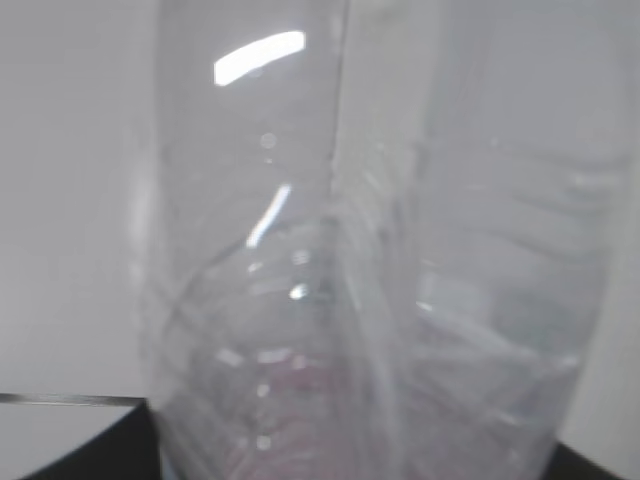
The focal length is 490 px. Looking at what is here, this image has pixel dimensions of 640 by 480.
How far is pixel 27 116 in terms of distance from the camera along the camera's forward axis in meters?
0.352

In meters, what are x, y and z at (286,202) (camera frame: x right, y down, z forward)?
(-0.020, -0.013, 0.299)

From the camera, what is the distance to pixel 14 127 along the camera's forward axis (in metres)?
0.353

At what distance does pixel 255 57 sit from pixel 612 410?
291 mm

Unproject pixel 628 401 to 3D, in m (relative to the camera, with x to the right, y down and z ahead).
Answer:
(0.165, 0.095, 0.265)

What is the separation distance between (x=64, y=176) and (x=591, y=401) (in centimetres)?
37.3

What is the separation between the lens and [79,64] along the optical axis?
0.347m

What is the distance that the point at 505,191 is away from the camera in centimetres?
29.8

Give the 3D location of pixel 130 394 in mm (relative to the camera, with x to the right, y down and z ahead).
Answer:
(-130, 117, 341)

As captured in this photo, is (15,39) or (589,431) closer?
(589,431)

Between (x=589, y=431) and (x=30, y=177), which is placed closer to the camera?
(x=589, y=431)

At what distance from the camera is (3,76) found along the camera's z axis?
353 mm

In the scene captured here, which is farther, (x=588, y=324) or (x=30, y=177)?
(x=30, y=177)

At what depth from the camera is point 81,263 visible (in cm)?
35.1

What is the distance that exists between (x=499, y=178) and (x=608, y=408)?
14.4cm

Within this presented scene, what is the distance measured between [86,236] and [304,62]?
7.68 inches

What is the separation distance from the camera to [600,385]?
28.8cm

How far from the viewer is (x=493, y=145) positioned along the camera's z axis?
11.82 inches

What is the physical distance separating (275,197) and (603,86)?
0.699 ft

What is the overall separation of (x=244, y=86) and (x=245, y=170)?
2.06 inches

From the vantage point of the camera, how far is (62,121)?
34.9 cm
